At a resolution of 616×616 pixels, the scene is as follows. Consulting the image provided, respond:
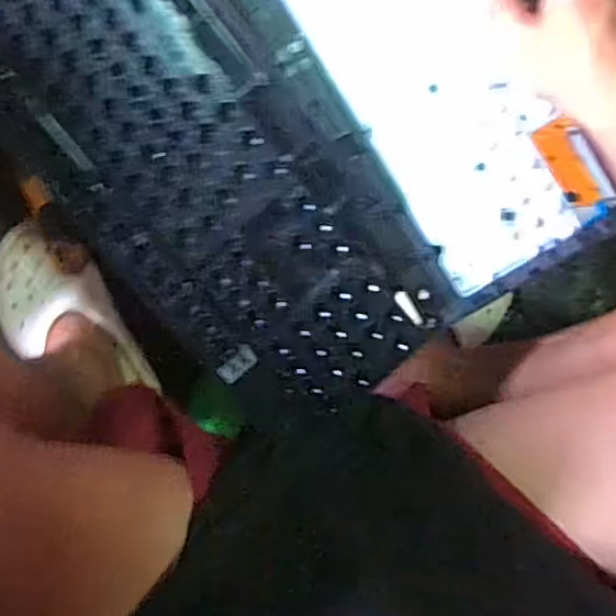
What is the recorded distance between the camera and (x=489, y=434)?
0.56 metres

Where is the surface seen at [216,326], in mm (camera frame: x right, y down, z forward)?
(-64, 12, 464)

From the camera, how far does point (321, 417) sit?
49.7 centimetres

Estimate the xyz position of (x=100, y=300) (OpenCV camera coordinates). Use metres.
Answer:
(-0.203, -0.008, 0.644)

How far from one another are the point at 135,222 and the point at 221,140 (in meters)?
0.08

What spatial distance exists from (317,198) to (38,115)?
0.20 meters

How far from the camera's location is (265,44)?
44.0 cm

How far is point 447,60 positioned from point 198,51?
18.0 cm

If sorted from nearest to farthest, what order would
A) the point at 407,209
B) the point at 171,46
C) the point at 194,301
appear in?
the point at 171,46 → the point at 194,301 → the point at 407,209

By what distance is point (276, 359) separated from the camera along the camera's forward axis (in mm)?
482

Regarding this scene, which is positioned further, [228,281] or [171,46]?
[228,281]

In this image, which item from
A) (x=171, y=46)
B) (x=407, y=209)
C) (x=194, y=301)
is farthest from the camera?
(x=407, y=209)

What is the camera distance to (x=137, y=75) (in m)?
0.41

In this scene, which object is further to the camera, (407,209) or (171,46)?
(407,209)

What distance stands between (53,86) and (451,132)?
0.923 ft

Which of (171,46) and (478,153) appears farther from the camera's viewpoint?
(478,153)

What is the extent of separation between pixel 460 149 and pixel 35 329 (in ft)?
1.38

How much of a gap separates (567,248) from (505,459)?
16.0cm

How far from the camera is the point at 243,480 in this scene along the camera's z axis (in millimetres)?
477

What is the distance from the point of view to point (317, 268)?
47.8 cm

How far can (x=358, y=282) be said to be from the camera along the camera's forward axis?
0.49 metres

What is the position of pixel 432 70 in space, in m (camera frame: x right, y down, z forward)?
(0.087, -0.170, 0.481)

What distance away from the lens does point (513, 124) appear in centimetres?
49.5
